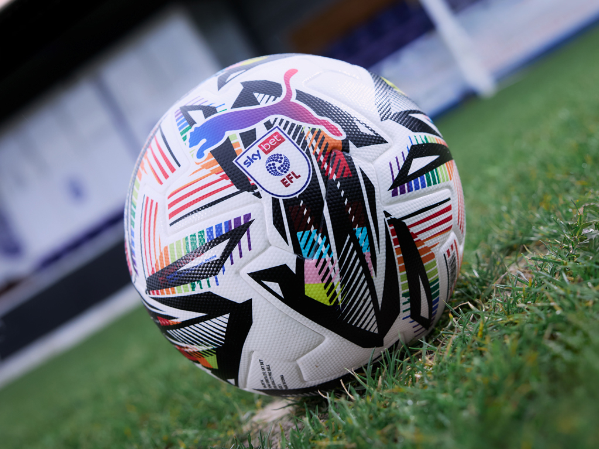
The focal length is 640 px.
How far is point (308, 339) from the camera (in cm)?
40.9
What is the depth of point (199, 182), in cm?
40.5
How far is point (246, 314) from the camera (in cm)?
40.4
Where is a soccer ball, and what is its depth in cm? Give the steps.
Position in the image: (292, 223)
Opposite edges: (151, 315), (436, 130)
Size in the image = √((436 − 151)² + (315 − 130)²) = 340 px
Actual size ≈ 21.8 cm
Distance from the camera = focal length × actual size ÷ size in the image = 640 × 21.8 ÷ 340 = 41.0 cm
